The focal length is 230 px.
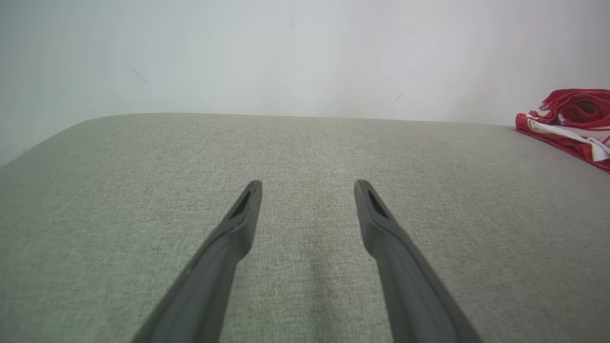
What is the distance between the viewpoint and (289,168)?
22.7 centimetres

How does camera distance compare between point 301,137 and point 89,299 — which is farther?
point 301,137

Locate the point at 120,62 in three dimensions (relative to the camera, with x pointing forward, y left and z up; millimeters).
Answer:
(426, 344, 197)

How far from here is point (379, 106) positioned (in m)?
0.537

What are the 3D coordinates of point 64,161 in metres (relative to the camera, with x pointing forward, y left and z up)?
(0.227, 0.243, 0.004)

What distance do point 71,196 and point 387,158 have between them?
29.5 centimetres

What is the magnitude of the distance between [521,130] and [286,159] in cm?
43.5

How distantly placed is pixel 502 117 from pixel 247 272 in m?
0.739

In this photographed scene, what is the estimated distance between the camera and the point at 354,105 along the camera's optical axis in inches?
20.72

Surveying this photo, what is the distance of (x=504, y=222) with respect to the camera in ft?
0.610

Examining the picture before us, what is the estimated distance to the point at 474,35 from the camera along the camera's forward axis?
1.554 ft

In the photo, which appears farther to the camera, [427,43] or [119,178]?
[427,43]

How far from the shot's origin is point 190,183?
0.664 feet

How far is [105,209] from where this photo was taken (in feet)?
0.569

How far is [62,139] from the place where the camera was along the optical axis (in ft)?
0.885

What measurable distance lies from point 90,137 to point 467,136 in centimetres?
50.8

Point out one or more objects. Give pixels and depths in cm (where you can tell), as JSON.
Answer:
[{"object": "white wall", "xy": [305, 57], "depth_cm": 46.1}, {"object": "garment", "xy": [572, 114]}]

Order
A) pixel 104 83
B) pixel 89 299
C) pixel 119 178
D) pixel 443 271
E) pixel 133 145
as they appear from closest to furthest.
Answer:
pixel 89 299 → pixel 443 271 → pixel 119 178 → pixel 133 145 → pixel 104 83
